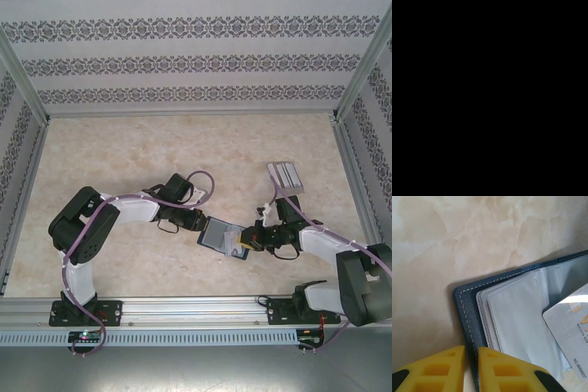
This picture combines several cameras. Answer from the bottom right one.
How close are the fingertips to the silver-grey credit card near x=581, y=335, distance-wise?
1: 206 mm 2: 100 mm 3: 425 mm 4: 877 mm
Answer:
2
